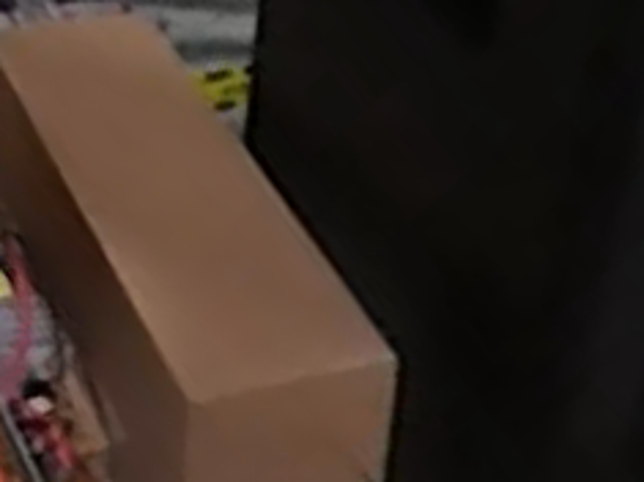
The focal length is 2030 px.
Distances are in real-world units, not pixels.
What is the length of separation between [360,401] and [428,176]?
0.104m

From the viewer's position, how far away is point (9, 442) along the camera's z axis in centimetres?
78.1

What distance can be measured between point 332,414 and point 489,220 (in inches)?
4.27

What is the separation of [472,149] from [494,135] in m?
0.011

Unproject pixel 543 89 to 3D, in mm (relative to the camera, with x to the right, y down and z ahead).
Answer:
(82, -57, 757)

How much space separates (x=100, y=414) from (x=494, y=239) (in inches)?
7.25

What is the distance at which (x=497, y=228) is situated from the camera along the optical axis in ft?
2.605

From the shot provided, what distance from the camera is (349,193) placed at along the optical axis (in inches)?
32.23

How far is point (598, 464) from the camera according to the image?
83.7 centimetres

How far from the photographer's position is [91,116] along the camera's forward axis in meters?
0.878

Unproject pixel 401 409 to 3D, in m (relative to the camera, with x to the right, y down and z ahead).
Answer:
(0.033, 0.070, 0.849)

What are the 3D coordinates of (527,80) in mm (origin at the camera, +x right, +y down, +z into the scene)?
(77, -60, 761)

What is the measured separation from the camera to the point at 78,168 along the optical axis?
877 mm

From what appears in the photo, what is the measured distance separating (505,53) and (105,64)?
20.4 cm

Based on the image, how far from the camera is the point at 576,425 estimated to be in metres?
0.828

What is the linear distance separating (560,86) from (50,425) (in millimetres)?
250

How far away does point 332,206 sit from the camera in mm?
831

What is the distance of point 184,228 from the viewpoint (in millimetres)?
869
